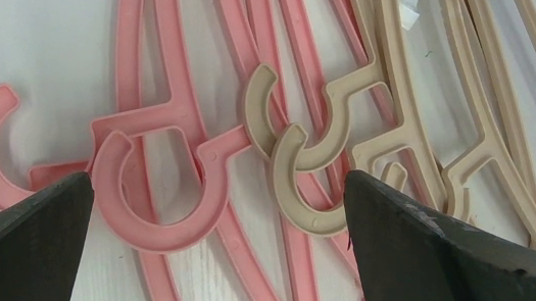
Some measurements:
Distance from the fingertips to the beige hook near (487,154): 11in.
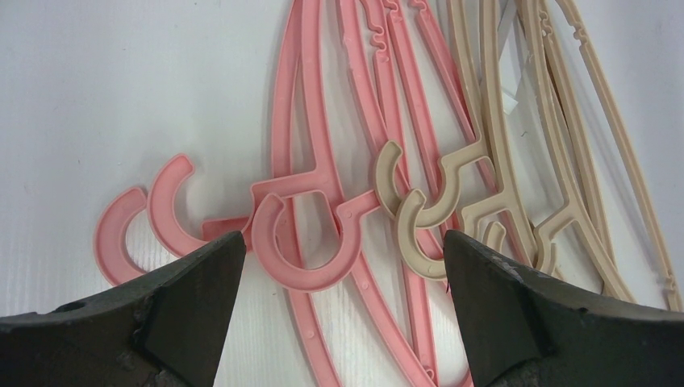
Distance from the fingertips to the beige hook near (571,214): 11in.
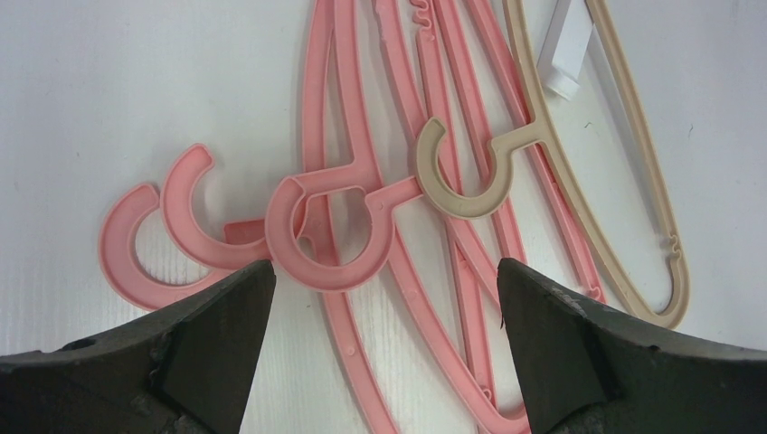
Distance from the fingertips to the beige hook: 5in.
